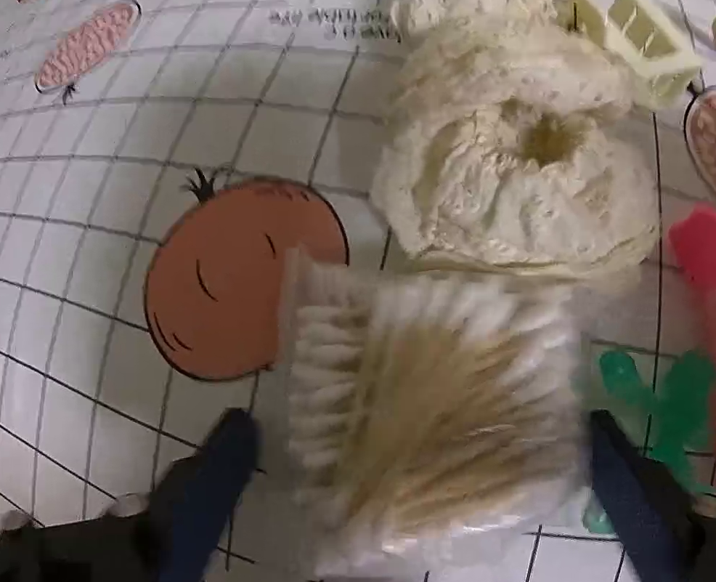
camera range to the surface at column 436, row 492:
86 mm.
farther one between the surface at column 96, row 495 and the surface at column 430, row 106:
The surface at column 96, row 495.
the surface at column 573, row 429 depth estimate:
88 mm.
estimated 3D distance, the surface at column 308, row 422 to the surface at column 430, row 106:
78 mm.
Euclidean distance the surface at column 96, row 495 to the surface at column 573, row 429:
148 mm.
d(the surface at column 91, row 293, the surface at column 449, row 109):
132 mm.
